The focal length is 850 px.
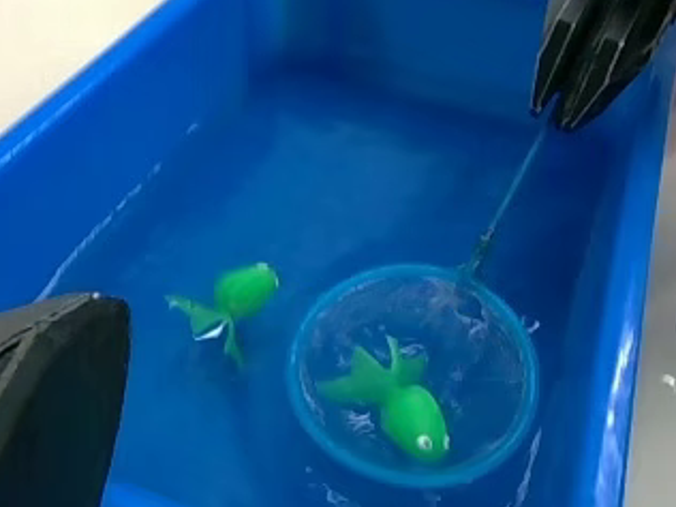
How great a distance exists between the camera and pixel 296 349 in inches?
9.96

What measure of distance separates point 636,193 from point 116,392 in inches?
7.91

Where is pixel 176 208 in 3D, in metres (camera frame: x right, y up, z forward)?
(-0.064, 0.017, 0.331)

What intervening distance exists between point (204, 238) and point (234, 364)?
65 millimetres

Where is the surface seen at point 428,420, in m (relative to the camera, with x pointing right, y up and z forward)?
(0.026, -0.048, 0.239)

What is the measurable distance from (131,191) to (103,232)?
0.075ft

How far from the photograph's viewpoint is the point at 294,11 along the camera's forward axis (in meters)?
0.410

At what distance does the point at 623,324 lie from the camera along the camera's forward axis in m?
0.213

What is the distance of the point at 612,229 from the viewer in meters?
0.257

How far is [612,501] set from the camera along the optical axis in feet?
0.578

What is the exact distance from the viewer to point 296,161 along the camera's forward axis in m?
0.364

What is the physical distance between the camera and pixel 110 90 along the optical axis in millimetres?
297

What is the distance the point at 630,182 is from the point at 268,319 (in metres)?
0.127

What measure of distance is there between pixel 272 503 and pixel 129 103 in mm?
157

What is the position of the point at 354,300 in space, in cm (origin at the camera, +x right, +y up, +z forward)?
(0.5, -1.5, 27.1)

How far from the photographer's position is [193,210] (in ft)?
1.087

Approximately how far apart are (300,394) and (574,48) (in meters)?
0.145

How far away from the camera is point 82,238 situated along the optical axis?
1.007ft
